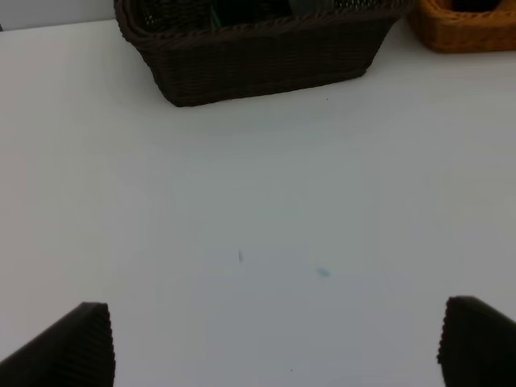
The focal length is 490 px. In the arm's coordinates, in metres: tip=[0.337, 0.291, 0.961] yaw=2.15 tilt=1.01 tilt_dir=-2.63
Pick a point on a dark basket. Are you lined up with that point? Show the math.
Dark basket: pixel (258, 56)
Where the gripper would land if lowered vertically: below the picture
Offset right in the picture ≈ 0.018 m
Offset up in the picture ≈ 0.359 m
Picture right, in the arm's axes = (cos(yaw), sin(yaw)) = (cos(2.15), sin(2.15)) = (-0.547, 0.837)
Picture up, in the arm's axes = (-sin(yaw), cos(yaw)) = (-0.837, -0.547)
Move = offset right * picture right + offset up * picture up = 0.018 * (-0.547, 0.837) + 0.359 * (-0.837, -0.547) = (-0.310, -0.181) m
New position = tip + move = (0.337, 0.291) + (-0.310, -0.181) = (0.027, 0.110) m
Distance to move = sqrt((-0.310)^2 + (-0.181)^2) = 0.359 m
Lined up (within 0.02 m)? 0.359 >= 0.02, so no
